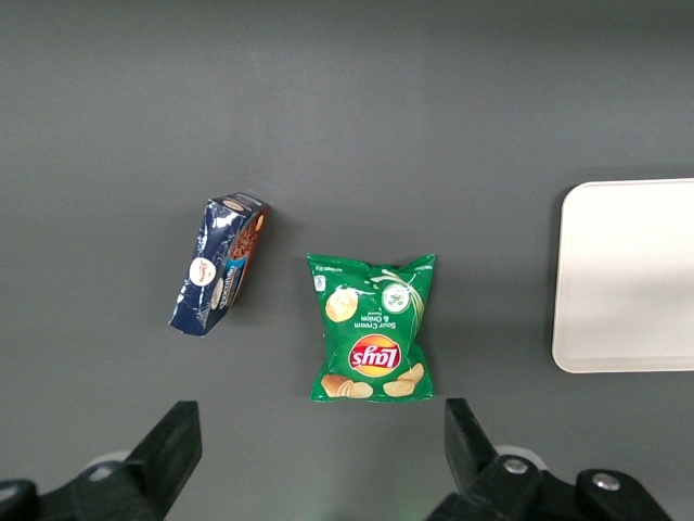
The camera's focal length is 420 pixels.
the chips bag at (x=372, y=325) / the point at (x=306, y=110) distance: 10.9 in
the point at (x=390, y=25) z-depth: 19.5 in
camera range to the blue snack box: 17.8 in
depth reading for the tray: 21.8 in
